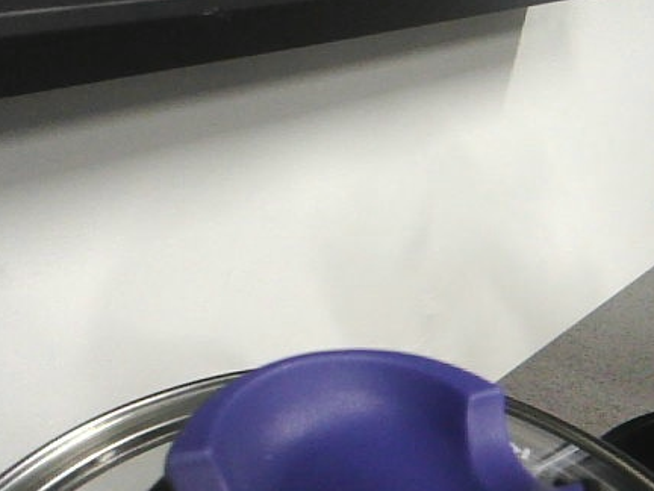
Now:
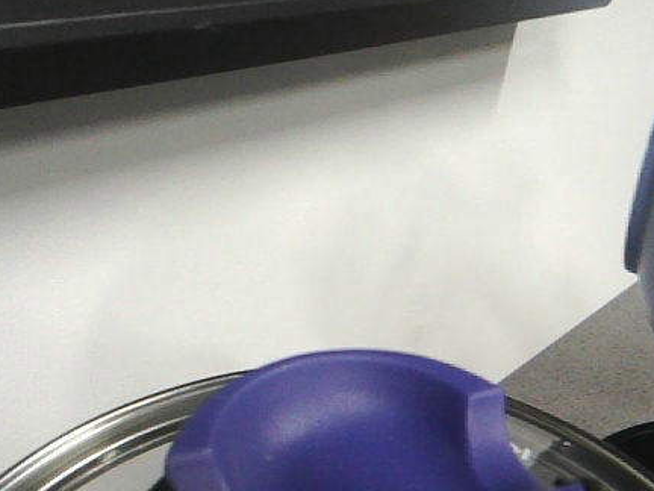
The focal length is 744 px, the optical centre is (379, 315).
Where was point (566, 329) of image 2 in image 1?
[579, 317]
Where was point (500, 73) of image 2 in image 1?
[510, 59]
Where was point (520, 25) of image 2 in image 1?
[529, 9]
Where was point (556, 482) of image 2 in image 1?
moved
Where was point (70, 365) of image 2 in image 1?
[81, 356]
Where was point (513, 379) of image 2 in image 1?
[525, 368]
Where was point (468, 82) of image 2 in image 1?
[477, 68]
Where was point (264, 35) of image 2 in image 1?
[269, 21]
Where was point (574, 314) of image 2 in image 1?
[586, 302]
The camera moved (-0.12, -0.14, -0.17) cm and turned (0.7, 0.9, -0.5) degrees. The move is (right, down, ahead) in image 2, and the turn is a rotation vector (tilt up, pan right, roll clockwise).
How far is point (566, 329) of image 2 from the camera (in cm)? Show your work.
Match in image 1: (579, 317)
Lens distortion: small
Corrected for the turn = (579, 317) rotated by (-0.7, -0.9, 0.5) degrees = (566, 328)
Disparity in y = 328 − 329 = -1 px, too small to triangulate
Depth by eye ≈ 70.3 cm
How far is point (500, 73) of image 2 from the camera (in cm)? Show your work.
Match in image 1: (510, 59)
Lens distortion: small
Corrected for the turn = (510, 59) rotated by (-0.7, -0.9, 0.5) degrees = (500, 71)
Disparity in y = 71 − 73 = -2 px, too small to triangulate
Depth by eye ≈ 50.1 cm
